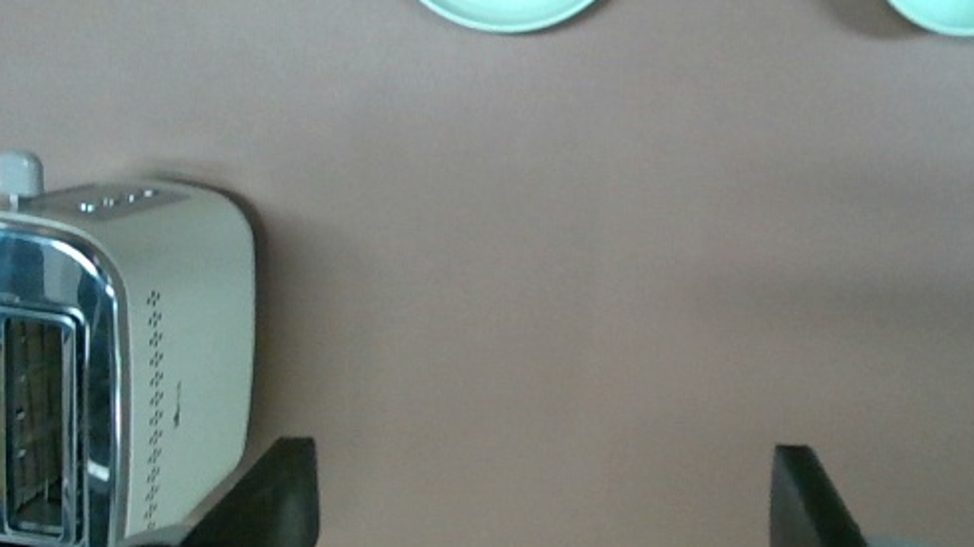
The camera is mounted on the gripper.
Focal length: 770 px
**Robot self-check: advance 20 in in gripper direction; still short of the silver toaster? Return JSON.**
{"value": false}

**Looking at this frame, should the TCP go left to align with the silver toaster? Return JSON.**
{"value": true}

